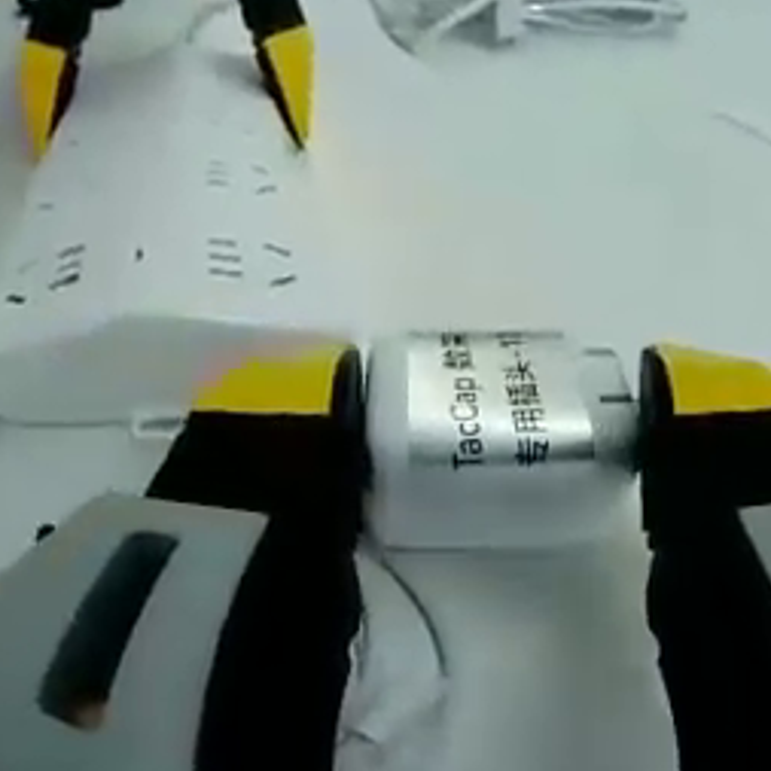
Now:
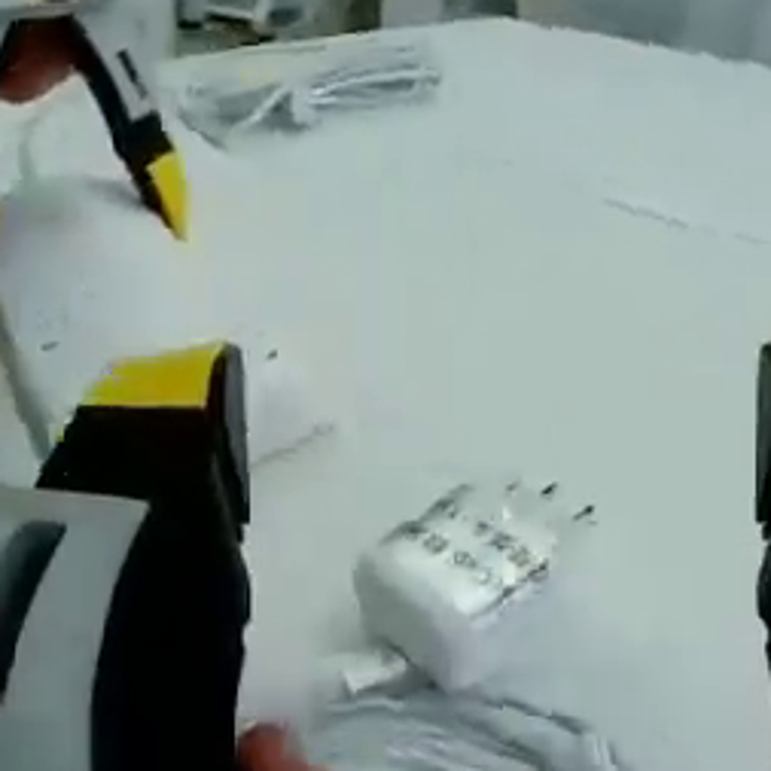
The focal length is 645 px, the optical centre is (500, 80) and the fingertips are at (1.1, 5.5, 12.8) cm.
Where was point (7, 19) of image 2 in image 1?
out of view
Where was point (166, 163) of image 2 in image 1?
[290, 38]
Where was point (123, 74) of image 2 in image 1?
out of view
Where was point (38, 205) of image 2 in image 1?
[145, 71]
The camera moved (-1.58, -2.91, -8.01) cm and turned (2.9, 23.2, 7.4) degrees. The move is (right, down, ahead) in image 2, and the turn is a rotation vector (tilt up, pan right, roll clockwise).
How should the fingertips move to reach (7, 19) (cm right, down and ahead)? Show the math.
In image 1: out of view, so can't triangulate
Estimated depth ~ 22.8 cm
Right of the camera ~ -22.3 cm
Down from the camera ~ -2.8 cm
Offset = (right, down, depth) - fingertips = (-22.3, -2.8, 22.8) - (1.1, 5.5, 12.8) = (-23.4, -8.3, 10.0) cm
Would closing now pinch that exact spot? no
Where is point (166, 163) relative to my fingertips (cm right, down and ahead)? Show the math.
In image 1: (290, 38)
Lens distortion: too large to triangulate
Estimated depth ~ 28.6 cm
Right of the camera ~ -16.5 cm
Down from the camera ~ 4.1 cm
Offset = (right, down, depth) - fingertips = (-16.5, 4.1, 28.6) - (1.1, 5.5, 12.8) = (-17.6, -1.4, 15.8) cm
Would closing now pinch that exact spot? no
